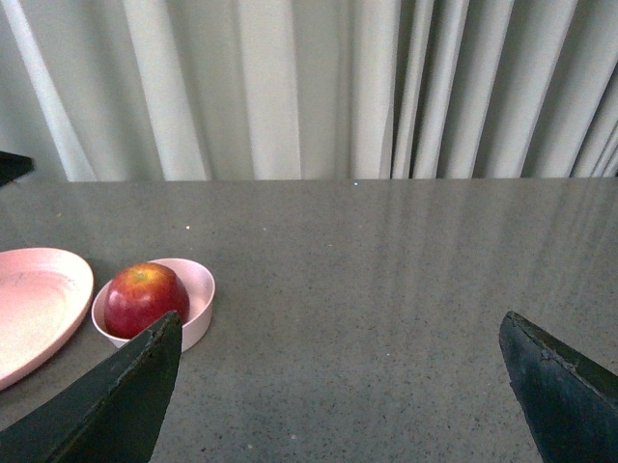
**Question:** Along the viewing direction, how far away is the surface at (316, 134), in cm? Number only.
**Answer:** 66.8

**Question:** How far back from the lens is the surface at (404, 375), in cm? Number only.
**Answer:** 35.7

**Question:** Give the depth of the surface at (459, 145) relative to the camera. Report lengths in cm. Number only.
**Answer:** 67.4

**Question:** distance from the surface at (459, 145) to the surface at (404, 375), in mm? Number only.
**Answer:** 464

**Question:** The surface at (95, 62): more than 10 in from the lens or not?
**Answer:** Yes

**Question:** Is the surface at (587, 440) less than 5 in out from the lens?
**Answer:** Yes

